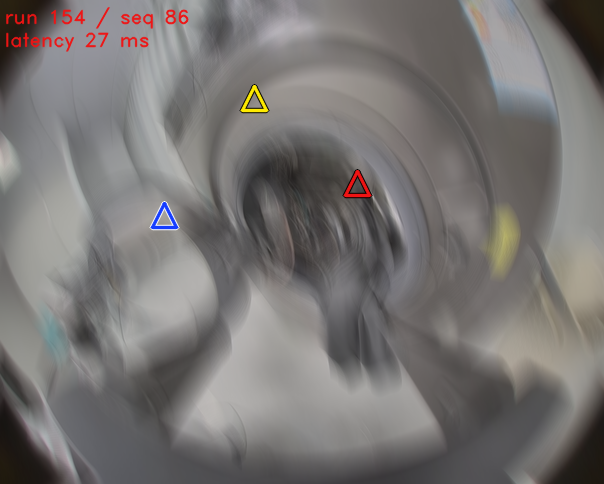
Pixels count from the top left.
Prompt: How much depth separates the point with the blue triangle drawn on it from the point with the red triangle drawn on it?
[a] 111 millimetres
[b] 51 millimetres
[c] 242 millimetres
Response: c

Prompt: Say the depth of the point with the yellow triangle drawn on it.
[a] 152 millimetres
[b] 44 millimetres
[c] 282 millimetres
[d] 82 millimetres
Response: a

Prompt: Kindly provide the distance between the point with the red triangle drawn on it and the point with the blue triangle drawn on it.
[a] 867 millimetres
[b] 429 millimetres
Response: b

